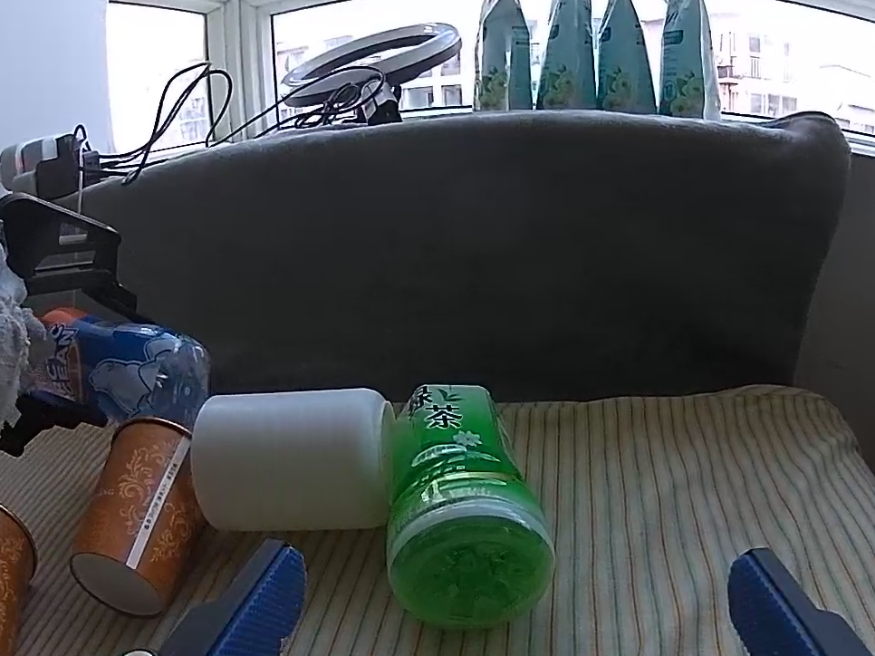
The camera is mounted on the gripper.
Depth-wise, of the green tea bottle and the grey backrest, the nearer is the green tea bottle.
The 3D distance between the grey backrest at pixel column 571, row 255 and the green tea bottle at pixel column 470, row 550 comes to 246 mm.
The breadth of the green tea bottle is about 58 mm.
